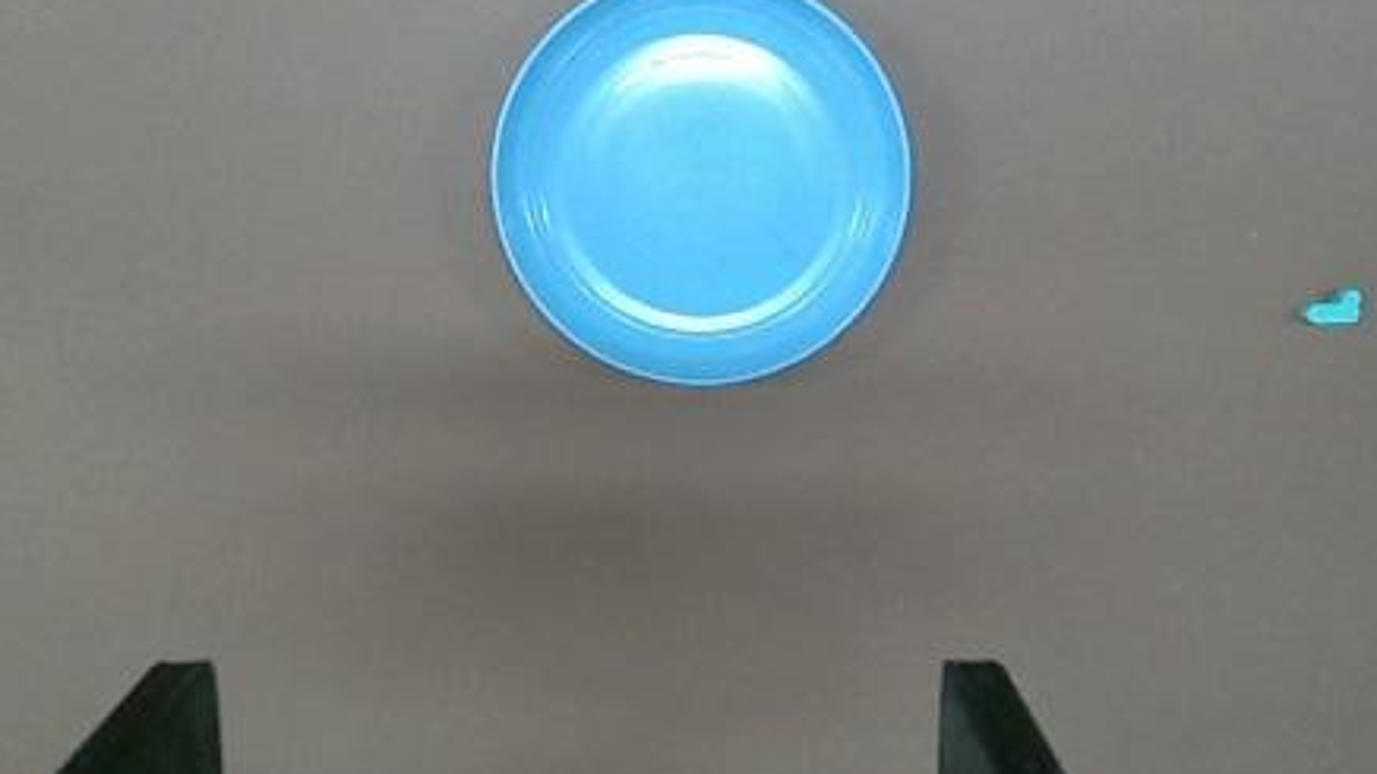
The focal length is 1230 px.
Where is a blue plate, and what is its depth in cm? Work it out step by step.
Location: (702, 146)
Edges: (494, 176), (911, 176)
Apparent span = 911 − 494 = 417 px
Real span ≈ 19.6 cm
Distance from the camera = focal length × real span ÷ apparent span = 1230 × 19.6 ÷ 417 = 57.8 cm
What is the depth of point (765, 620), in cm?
61.9
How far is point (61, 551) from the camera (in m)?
0.620
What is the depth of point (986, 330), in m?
0.603
